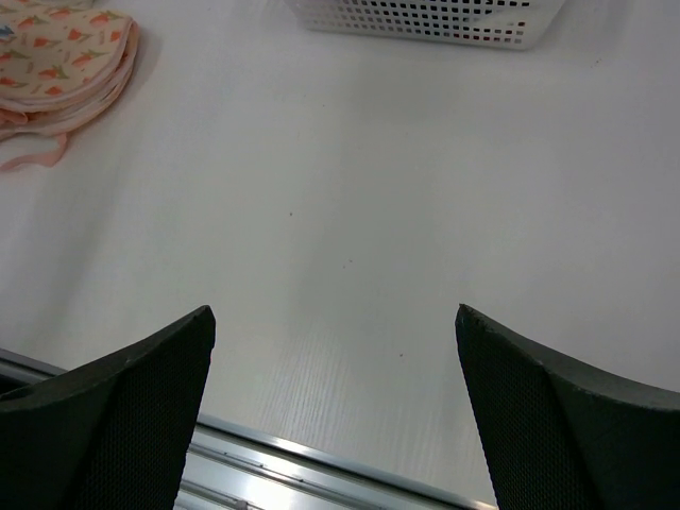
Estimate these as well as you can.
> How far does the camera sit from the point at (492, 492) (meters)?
Around 0.309 meters
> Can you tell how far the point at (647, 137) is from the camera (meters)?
Around 0.377 meters
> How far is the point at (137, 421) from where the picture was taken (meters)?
Around 0.091 meters
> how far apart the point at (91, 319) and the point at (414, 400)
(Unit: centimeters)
Around 34.3 centimeters
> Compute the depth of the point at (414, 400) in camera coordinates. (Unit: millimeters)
Around 342 millimeters
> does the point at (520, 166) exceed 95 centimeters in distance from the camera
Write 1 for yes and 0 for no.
0
